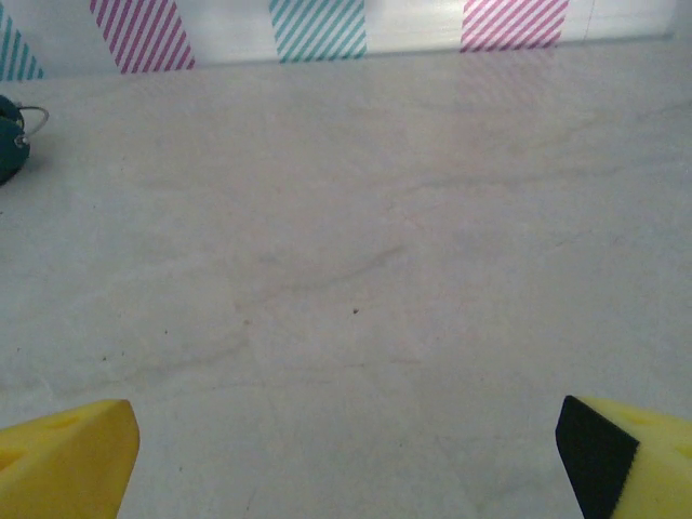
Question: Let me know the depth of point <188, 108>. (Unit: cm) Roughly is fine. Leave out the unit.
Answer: 37

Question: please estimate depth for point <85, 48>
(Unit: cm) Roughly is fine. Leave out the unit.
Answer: 43

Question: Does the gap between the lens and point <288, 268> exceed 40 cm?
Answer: No.

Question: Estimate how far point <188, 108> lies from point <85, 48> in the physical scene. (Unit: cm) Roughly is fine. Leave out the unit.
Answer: 16

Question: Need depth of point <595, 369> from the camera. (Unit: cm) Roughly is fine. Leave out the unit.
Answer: 18

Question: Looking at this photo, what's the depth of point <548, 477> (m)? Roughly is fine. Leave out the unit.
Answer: 0.15

